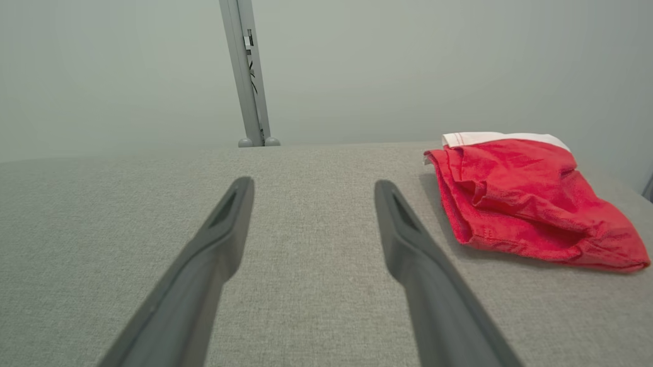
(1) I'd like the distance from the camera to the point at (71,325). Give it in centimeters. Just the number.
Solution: 22.8
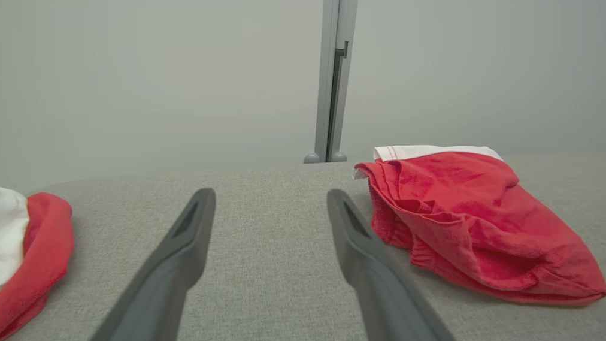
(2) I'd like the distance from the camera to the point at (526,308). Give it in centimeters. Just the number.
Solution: 21.9
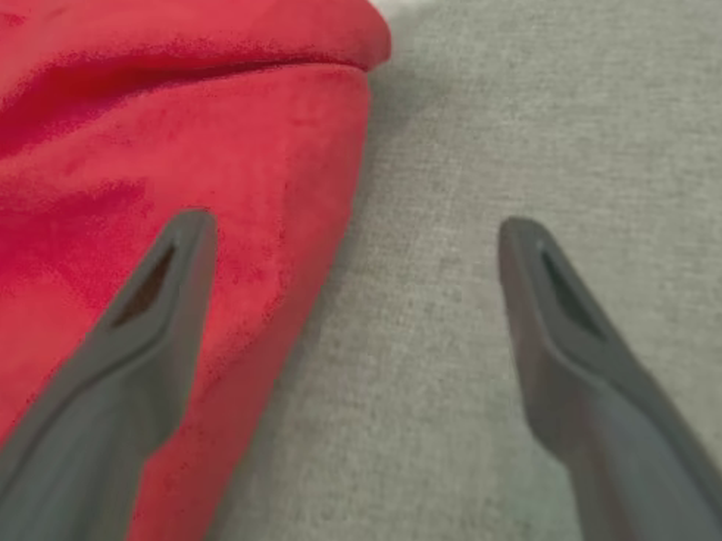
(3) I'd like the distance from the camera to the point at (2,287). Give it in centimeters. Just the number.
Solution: 14.2
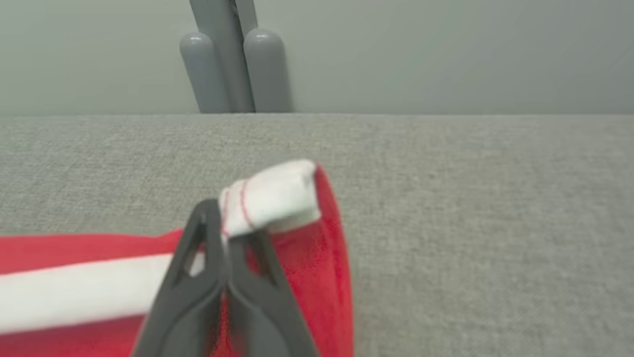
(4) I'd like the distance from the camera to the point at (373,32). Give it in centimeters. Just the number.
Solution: 44.6
